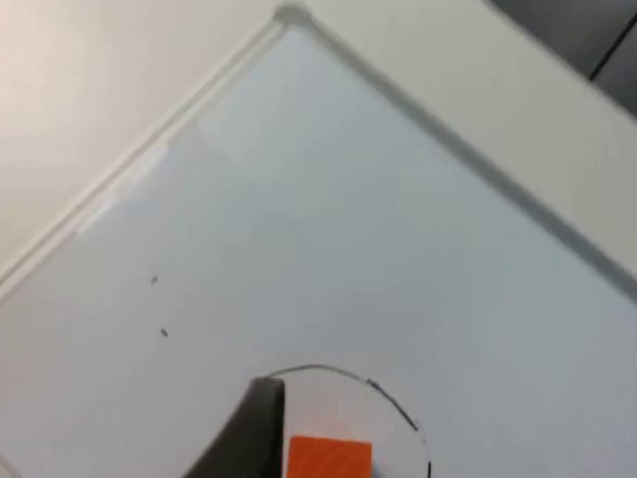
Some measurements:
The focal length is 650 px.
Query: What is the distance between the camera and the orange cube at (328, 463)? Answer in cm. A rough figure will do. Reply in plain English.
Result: That's 34 cm.
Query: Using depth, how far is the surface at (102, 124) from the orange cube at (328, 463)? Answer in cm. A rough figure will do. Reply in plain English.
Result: Roughly 31 cm in a straight line.
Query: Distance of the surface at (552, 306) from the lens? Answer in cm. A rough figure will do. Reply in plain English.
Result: I'd estimate 47 cm.
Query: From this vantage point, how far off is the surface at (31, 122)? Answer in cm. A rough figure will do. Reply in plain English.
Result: Approximately 49 cm.
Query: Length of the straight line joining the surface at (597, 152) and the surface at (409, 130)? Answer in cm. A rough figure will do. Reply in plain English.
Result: About 15 cm, straight-line.
